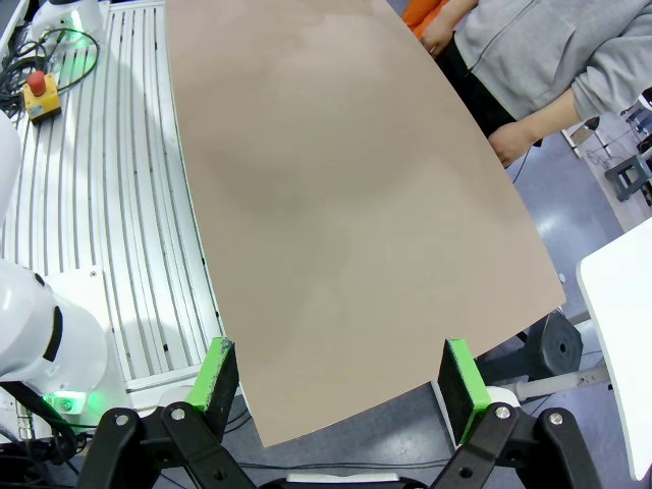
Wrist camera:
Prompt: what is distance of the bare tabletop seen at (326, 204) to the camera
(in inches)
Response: 20.1 in

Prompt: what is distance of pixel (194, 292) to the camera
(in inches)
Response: 21.5 in

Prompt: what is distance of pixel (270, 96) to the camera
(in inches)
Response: 22.1 in

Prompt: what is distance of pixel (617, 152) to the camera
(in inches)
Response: 116.3 in

